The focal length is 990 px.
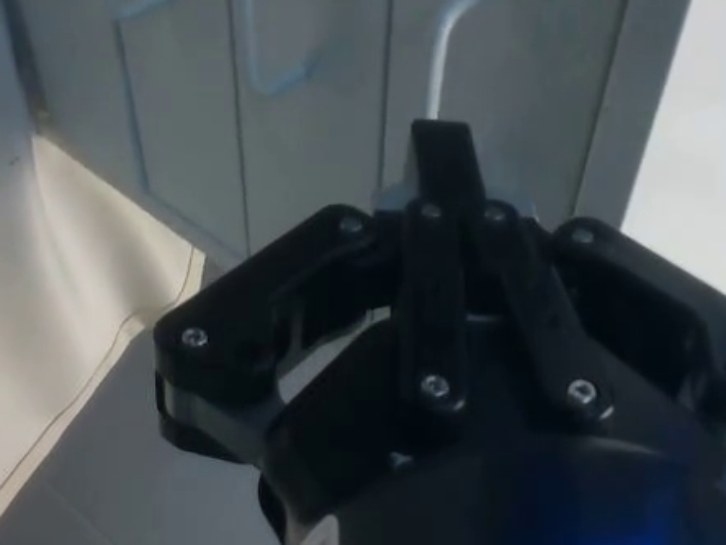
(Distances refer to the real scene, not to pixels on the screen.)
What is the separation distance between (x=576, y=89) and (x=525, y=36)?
0.066ft

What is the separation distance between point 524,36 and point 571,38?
1.5 centimetres

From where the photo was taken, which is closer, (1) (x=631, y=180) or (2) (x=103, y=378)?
(1) (x=631, y=180)

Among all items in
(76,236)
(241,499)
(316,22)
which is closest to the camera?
(316,22)

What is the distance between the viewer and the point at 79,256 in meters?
0.626

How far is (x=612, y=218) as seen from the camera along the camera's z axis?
29.6 centimetres

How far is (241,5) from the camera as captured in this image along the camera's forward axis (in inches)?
14.33

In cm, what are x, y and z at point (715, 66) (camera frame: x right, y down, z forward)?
(9.5, -5.5, 28.0)

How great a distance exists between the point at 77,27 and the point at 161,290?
0.256m

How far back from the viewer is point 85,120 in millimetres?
516

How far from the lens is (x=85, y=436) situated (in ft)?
4.721

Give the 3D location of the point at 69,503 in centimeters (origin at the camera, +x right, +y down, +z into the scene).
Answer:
(-42.4, 33.3, 140.8)

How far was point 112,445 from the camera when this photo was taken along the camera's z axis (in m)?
1.420

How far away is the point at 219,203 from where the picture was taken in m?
0.467

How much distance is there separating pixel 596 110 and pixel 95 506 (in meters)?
1.258

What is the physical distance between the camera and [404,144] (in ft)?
1.133

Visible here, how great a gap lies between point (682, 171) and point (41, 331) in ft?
1.469

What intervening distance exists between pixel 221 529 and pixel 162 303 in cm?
70.5

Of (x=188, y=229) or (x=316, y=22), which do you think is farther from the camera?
(x=188, y=229)

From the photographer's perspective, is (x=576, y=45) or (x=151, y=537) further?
(x=151, y=537)

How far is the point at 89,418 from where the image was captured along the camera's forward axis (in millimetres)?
1448

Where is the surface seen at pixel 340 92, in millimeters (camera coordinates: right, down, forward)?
(-8, -64, 355)

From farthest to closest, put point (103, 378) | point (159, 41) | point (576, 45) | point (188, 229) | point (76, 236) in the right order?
point (103, 378) > point (76, 236) > point (188, 229) > point (159, 41) > point (576, 45)
